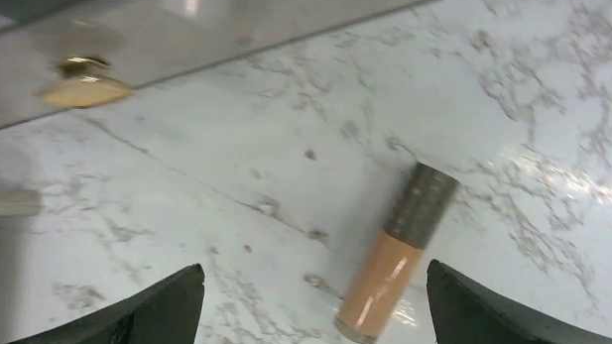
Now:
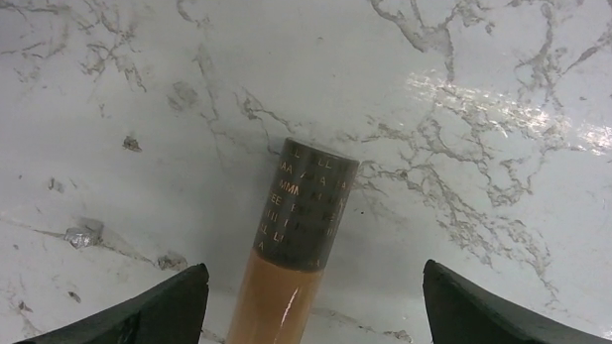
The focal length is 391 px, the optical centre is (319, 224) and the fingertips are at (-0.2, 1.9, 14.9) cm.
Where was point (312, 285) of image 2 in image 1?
[416, 258]
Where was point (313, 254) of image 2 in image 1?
[421, 238]
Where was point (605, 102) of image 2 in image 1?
out of view
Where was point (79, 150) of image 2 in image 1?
[276, 154]
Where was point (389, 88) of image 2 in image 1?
[486, 141]
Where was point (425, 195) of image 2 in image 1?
[502, 215]
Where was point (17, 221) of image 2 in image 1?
[225, 193]
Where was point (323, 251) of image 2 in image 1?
[428, 237]
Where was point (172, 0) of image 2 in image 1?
[356, 73]
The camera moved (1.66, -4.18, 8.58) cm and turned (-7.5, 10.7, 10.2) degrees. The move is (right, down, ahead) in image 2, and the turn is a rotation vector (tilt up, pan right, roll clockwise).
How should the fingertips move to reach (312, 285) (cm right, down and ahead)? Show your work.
In image 1: (416, 258)
Lens distortion: small
With the camera's turn undone = (416, 258) rotated by (7.5, -10.7, -10.2) degrees = (341, 196)
Shift in y = 196 − 285 = -89 px
Pixels from centre = 196 − 224 = -28 px
Depth = (focal length × move down − pixels from centre × move ahead) ÷ shift = (391 × (-4.18) − (-28) × 8.58) ÷ (-89) = (-1634.38 − (-240.24)) ÷ (-89) = -1394.14 ÷ (-89) = 15.7 cm
Right of the camera = (x − centre x) × depth ÷ focal length = (312 − 319) × 15.7 ÷ 391 = -0.3 cm
Down from the camera = (y − centre y) × depth ÷ focal length = (285 − 224) × 15.7 ÷ 391 = 2.4 cm
From the fingertips = (right, down, depth) − fingertips = (-0.3, 2.4, 15.7) − (-0.2, 1.9, 14.9) = (-0.1, 0.5, 0.8) cm
Would closing now pinch that exact spot? yes
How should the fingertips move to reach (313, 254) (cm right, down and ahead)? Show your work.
In image 1: (421, 238)
Lens distortion: small
With the camera's turn undone = (421, 238) rotated by (7.5, -10.7, -10.2) degrees = (343, 176)
Shift in y = 176 − 254 = -78 px
Pixels from centre = 176 − 224 = -48 px
Depth = (focal length × move down − pixels from centre × move ahead) ÷ shift = (391 × (-4.18) − (-48) × 8.58) ÷ (-78) = (-1634.38 − (-411.84)) ÷ (-78) = -1222.54 ÷ (-78) = 15.7 cm
Right of the camera = (x − centre x) × depth ÷ focal length = (313 − 319) × 15.7 ÷ 391 = -0.2 cm
Down from the camera = (y − centre y) × depth ÷ focal length = (254 − 224) × 15.7 ÷ 391 = 1.2 cm
From the fingertips = (right, down, depth) − fingertips = (-0.2, 1.2, 15.7) − (-0.2, 1.9, 14.9) = (0.0, -0.7, 0.8) cm
Would closing now pinch that exact spot? maybe
